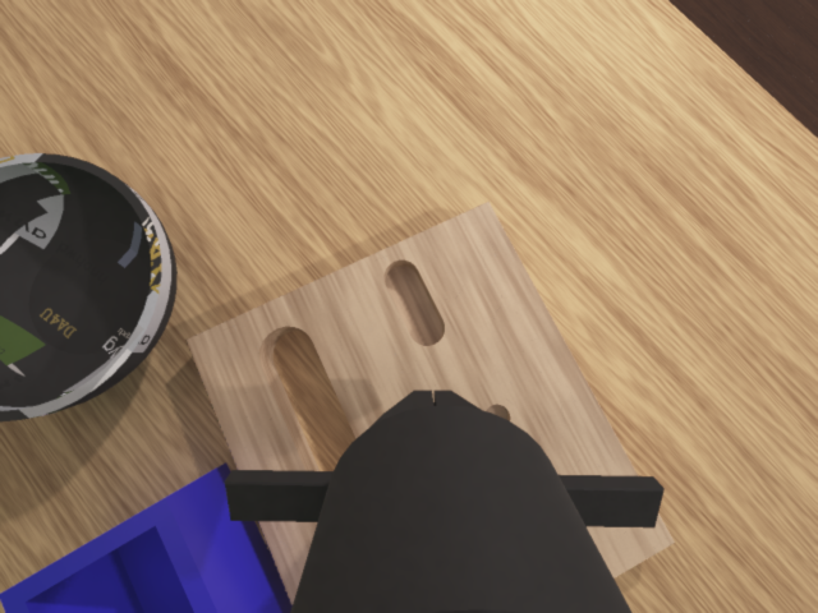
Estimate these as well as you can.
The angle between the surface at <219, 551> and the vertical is 0 degrees.
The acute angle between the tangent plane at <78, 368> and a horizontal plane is 36 degrees.
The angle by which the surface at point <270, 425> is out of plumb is 90 degrees.
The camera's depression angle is 81 degrees.
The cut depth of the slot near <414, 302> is 1.2 centimeters.
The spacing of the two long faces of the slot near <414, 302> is 1.9 centimeters.
